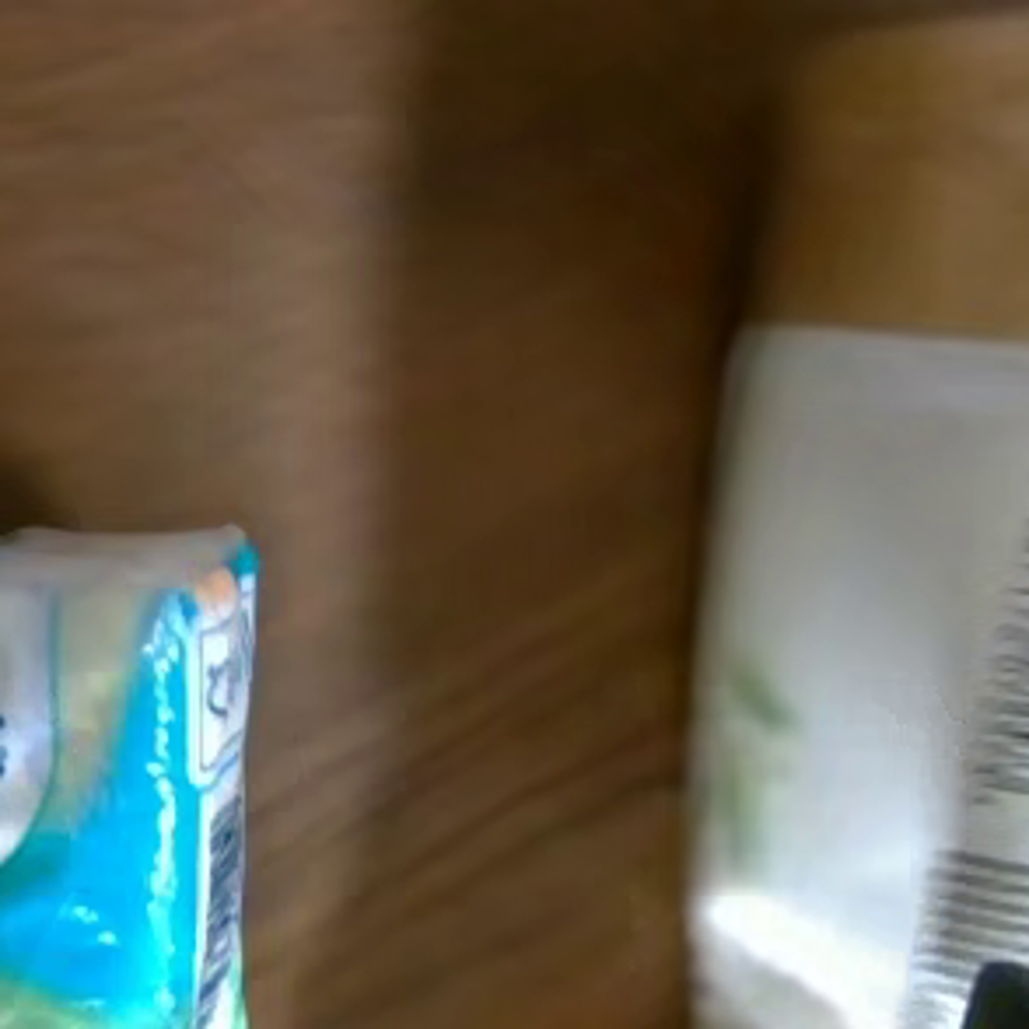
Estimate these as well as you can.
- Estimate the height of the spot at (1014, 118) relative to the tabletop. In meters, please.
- approx. 0.030 metres
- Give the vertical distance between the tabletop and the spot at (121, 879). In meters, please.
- approx. 0.037 metres
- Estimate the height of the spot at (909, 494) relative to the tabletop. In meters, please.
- approx. 0.027 metres
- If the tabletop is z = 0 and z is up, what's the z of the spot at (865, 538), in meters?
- approx. 0.024 metres
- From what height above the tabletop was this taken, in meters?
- approx. 0.111 metres
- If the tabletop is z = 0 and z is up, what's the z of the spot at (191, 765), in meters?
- approx. 0.036 metres
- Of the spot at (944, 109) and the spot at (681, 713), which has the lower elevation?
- the spot at (681, 713)
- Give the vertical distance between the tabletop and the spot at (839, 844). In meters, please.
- approx. 0.025 metres
